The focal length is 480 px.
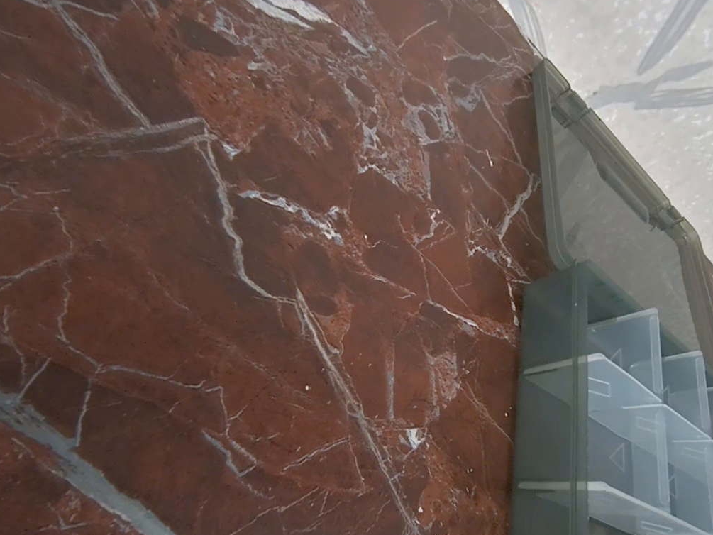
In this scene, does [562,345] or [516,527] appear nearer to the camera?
[516,527]

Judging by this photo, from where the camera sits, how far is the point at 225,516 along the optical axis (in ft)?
0.573

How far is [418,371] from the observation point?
0.252 meters

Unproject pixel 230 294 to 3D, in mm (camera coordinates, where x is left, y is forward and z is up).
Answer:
(52, 204, -11)

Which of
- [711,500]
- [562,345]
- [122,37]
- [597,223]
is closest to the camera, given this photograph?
[122,37]

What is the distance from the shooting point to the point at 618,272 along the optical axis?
16.60 inches

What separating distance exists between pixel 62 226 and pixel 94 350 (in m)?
0.042

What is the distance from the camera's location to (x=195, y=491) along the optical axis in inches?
6.76

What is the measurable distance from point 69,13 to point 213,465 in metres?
0.172

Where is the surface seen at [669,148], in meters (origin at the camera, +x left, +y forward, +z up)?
(-0.349, 0.534, 0.121)

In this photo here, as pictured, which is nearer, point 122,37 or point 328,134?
point 122,37

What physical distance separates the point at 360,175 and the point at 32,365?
174 millimetres

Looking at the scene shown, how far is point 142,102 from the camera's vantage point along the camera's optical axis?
20.8 cm

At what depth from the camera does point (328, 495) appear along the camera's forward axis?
201 millimetres

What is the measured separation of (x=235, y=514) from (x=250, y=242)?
106 millimetres

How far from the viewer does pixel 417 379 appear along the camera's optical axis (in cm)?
25.1

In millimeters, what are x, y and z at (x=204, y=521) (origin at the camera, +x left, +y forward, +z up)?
(56, 170, -88)

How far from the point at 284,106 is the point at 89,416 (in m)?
0.161

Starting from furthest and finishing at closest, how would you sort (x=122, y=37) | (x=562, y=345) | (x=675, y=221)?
(x=675, y=221) > (x=562, y=345) > (x=122, y=37)

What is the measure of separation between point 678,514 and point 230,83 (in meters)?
0.379

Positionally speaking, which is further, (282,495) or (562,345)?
(562,345)

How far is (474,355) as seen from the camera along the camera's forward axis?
28.3 cm

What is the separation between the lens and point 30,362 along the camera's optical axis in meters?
0.156
